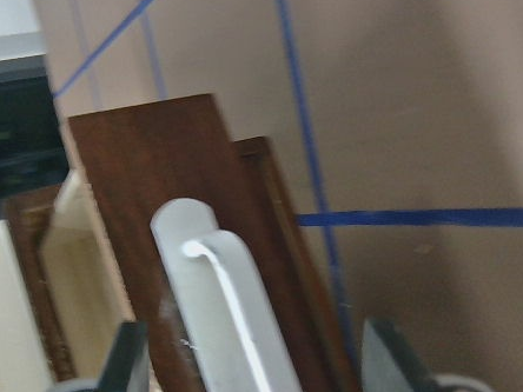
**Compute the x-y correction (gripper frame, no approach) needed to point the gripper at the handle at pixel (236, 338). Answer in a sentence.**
Aligning the claw with the handle at pixel (236, 338) in the tool frame takes 5 mm left and 25 mm down.

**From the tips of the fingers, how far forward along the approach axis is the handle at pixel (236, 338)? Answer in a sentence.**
To be level with the handle at pixel (236, 338), the gripper must still advance 54 mm.

